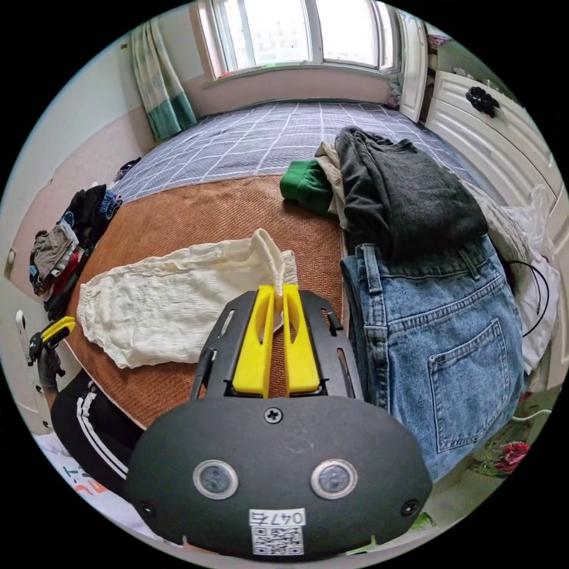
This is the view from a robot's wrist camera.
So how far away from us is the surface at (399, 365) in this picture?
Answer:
Roughly 15.5 cm.
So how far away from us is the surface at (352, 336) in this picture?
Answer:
Roughly 24.5 cm.
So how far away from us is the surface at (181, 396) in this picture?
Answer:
Roughly 23.3 cm.
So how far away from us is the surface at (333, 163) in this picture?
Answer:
Roughly 31.3 cm.
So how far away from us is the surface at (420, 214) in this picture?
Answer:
Roughly 17.7 cm.
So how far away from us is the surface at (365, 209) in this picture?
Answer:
Roughly 21.1 cm.
